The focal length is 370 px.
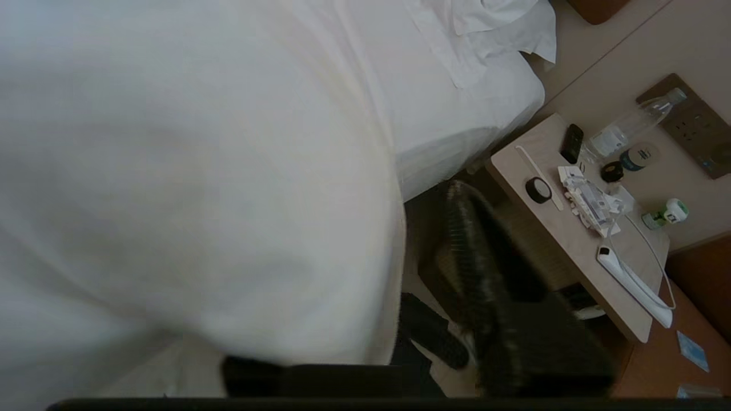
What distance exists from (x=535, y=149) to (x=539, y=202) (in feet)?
0.587

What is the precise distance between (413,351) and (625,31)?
3.103 feet

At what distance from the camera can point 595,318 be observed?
0.844m

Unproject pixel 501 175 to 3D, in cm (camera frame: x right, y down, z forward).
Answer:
(27.8, -6.4, 76.3)

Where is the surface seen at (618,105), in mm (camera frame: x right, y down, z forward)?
(653, -262, 950)

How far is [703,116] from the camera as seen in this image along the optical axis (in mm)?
845

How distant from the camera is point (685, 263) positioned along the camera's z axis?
3.251ft

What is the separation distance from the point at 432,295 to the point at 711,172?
30.42 inches

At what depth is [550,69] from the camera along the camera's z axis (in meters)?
1.018

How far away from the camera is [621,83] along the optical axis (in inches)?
36.33

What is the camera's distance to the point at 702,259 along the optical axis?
3.157 ft

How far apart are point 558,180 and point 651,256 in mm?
330

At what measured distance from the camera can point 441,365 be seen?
1.032 m

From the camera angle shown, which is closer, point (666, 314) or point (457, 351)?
point (666, 314)

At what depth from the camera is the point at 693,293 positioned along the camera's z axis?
1.003m

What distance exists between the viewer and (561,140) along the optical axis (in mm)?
963

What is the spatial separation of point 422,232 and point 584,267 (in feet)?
1.862

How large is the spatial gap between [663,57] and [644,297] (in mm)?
552

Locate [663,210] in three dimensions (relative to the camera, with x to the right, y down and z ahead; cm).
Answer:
(76.1, 1.1, 93.6)

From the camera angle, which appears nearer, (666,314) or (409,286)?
(666,314)
